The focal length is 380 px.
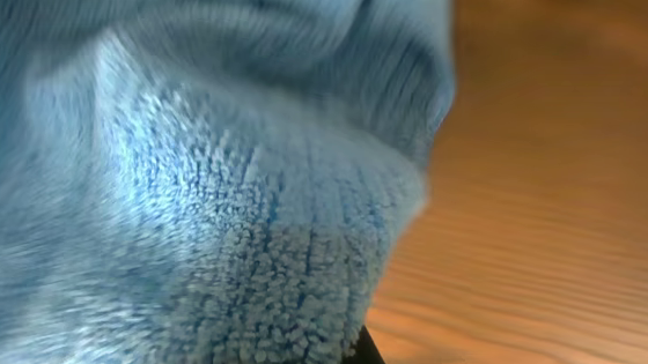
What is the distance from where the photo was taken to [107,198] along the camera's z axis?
0.173 m

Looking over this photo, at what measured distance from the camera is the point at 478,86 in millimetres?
190

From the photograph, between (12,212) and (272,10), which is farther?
(12,212)

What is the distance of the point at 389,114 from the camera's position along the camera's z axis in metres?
0.183

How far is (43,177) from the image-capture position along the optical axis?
190mm

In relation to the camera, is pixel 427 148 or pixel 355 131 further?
pixel 427 148

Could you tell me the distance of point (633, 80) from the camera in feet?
0.618

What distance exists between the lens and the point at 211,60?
17.2 cm

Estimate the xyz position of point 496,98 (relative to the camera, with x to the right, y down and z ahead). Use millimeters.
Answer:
(88, -42, 191)

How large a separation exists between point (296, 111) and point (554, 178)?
0.141 metres

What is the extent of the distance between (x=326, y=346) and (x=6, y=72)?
0.218 metres

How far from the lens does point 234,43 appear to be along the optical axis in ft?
0.570

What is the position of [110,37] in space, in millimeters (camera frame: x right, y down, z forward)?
(-98, -66, 171)

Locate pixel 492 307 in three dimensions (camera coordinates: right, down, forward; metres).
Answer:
(0.096, 0.072, 0.213)

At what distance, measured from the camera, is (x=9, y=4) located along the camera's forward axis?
182 mm

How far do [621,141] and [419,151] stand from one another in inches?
4.17

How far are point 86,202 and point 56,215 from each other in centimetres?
2.4

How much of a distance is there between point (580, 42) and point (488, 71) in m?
0.046

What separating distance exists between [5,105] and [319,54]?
163mm

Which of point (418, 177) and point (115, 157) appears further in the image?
point (418, 177)

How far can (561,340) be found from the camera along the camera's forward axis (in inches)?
8.51
